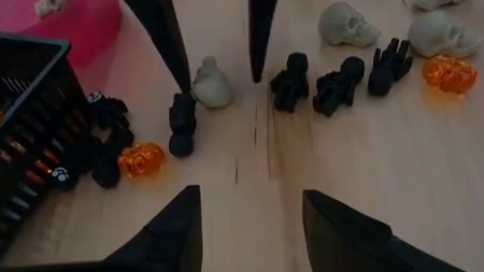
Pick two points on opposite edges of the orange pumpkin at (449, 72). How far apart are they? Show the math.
Actual span ≈ 1.5 cm
Edges: (444, 90), (454, 59)
Span in the image = √((454 - 444)² + (90 - 59)²) = 33 px
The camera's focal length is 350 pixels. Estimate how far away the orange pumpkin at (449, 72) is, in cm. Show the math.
Distance = focal length × actual span / span in the image = 350 × 1.5 / 33 = 15.9 cm
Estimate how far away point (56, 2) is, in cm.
28.1
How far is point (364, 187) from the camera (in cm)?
15.3
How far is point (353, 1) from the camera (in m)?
0.221
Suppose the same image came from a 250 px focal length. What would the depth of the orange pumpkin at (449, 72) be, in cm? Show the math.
Distance = focal length × actual span / span in the image = 250 × 1.5 / 33 = 11.4 cm
